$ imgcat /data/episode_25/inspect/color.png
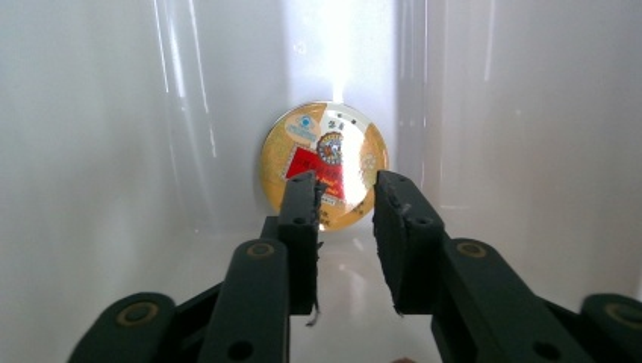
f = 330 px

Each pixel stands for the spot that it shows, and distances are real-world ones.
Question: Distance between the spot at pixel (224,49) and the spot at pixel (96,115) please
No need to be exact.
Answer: 8 cm

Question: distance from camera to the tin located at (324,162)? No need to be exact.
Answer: 17 cm

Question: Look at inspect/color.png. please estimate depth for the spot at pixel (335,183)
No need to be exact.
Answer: 18 cm

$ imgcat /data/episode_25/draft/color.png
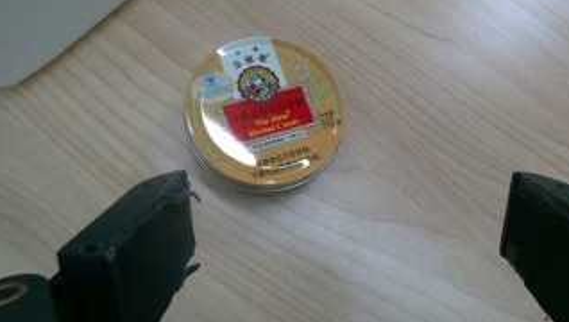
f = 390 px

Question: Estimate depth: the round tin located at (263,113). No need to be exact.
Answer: 17 cm

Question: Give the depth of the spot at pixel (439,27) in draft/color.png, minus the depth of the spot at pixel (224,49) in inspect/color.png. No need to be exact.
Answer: 4 cm

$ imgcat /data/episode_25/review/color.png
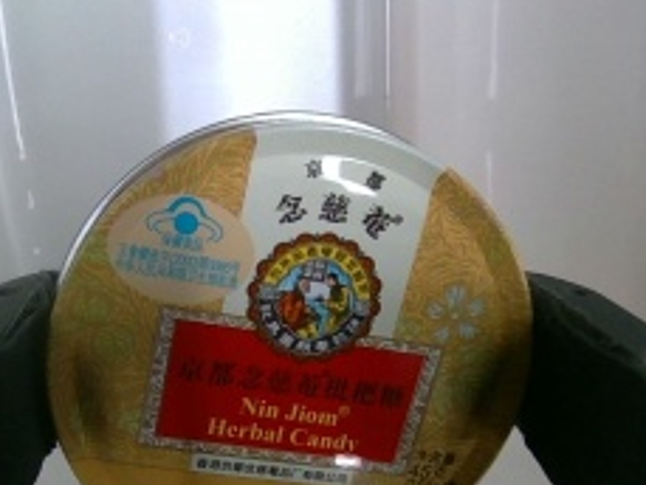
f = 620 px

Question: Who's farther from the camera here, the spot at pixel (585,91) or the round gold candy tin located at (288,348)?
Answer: the spot at pixel (585,91)

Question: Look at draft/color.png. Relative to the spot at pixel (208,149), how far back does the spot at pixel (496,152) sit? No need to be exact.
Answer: 4 cm

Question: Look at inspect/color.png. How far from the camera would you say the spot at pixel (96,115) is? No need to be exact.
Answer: 17 cm

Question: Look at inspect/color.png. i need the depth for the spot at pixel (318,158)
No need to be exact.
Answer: 17 cm

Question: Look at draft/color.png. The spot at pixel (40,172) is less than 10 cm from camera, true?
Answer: nope

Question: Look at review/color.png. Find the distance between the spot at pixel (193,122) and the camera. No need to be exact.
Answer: 21 cm

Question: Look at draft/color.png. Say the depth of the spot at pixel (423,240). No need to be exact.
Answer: 18 cm

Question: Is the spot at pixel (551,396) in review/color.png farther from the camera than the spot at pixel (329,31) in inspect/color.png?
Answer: nope

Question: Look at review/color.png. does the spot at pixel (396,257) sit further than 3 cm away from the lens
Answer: yep

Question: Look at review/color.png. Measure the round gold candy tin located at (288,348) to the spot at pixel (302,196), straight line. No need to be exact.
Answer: 2 cm

